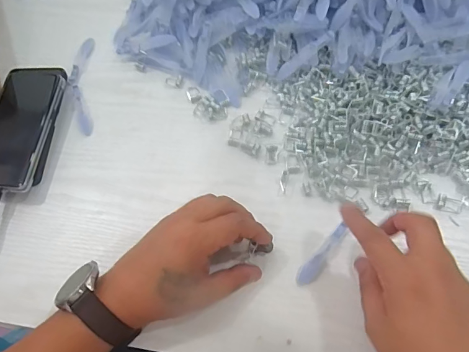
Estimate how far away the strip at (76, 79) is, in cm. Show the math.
Edges: (87, 38), (85, 136)
True span ≈ 12.7 cm
Apparent span = √((87 - 85)² + (136 - 38)²) = 98 px
Focal length ≈ 380 px
Distance = focal length · true span / apparent span = 380 · 12.7 / 98 = 49.2 cm
